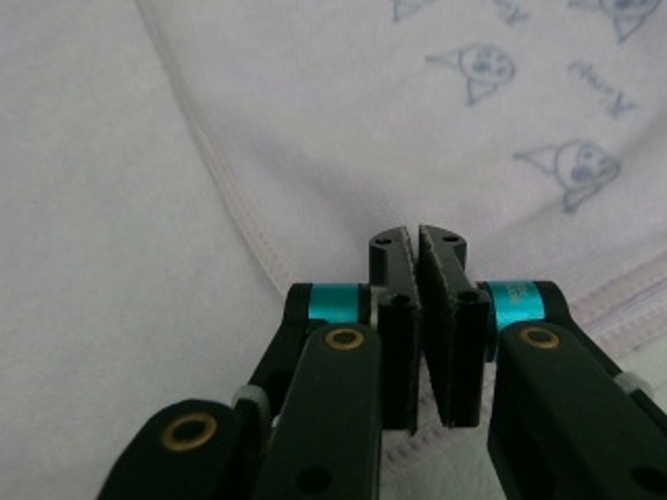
point (86, 67) depth estimate (millimeters)	185
point (290, 313) distance from viewpoint (millimeters)	85
more distant: point (115, 396) or point (459, 123)	point (459, 123)
measured distance point (459, 123) to point (115, 396) (millimeters)	125
estimated depth of point (374, 69) (millimeters)	162
measured depth of point (503, 78) (millimeters)	151
